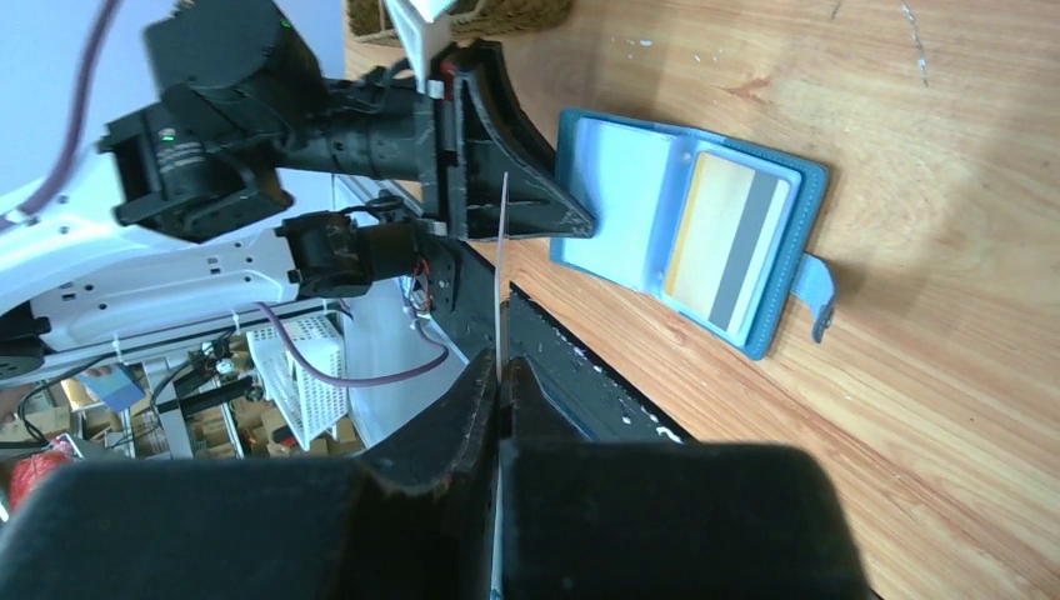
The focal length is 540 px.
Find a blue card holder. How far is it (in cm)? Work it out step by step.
Pixel: (638, 213)
Edges: (679, 311), (711, 133)
Span in the image = √((711 − 679)² + (311 − 133)²) = 181 px
True span ≈ 10.1 cm
Distance from the camera = focal length × true span / span in the image = 540 × 10.1 / 181 = 30.1 cm
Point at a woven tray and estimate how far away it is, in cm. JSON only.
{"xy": [473, 24], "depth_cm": 35.2}
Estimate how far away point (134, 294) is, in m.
0.445
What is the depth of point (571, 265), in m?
0.374
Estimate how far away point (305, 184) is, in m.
0.829
